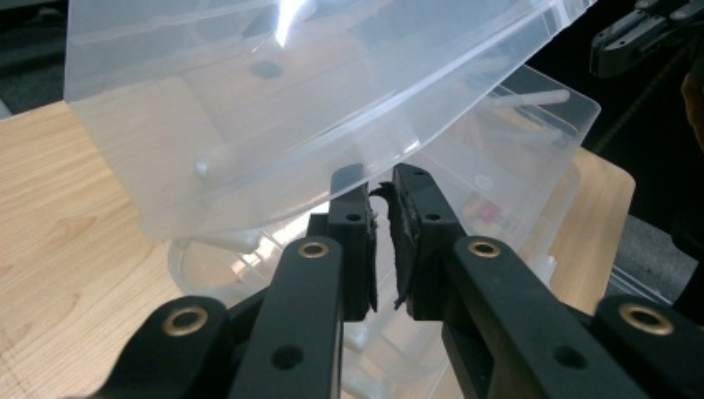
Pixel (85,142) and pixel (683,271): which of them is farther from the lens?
Between pixel (85,142) and pixel (683,271), the greater distance from the camera belongs to pixel (683,271).

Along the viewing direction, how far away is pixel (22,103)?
The estimated depth of pixel (22,103) from the camera is 50.4 inches.

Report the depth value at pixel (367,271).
In this image, the depth of pixel (367,271) is roughly 3.4 inches.

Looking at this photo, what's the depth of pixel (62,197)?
Along the camera's viewing axis, pixel (62,197) is 13.2 inches out.

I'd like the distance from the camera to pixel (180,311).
Pixel (180,311) appears at a camera distance of 2.4 inches.

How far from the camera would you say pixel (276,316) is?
The depth at pixel (276,316) is 2.3 inches.

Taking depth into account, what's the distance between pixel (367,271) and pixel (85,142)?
The real-world distance between pixel (367,271) and pixel (85,142) is approximately 16.5 inches.

